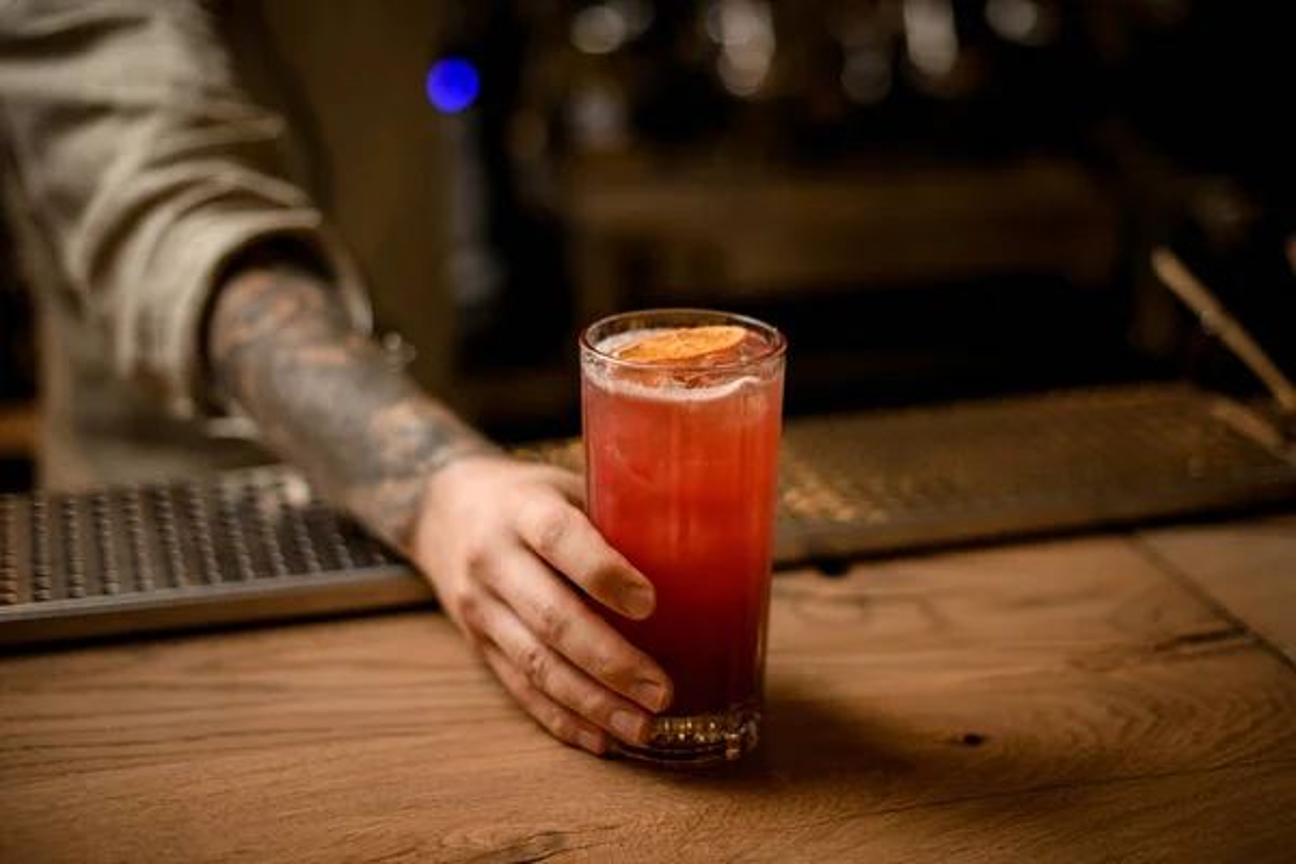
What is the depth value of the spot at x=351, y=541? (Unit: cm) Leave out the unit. 80.0
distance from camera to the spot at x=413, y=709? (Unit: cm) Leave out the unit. 69.4
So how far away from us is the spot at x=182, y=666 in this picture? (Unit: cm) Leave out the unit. 72.2
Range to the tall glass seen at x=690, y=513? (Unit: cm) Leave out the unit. 65.1
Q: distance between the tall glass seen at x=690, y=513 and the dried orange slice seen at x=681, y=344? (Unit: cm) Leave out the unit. 5.9
